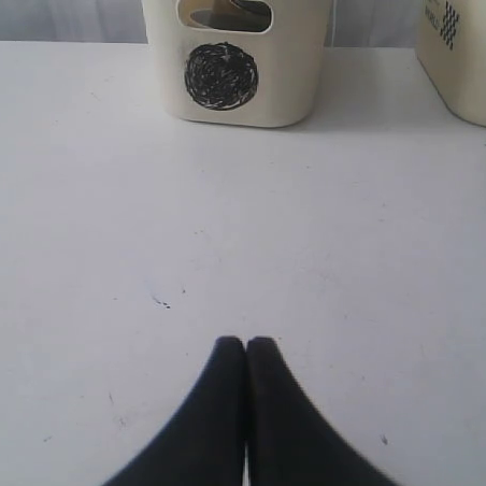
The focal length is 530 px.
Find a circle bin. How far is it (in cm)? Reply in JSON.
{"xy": [238, 61], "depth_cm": 45.2}
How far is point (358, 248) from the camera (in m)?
0.373
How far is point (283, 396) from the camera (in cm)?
8.9
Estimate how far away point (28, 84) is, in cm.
57.6
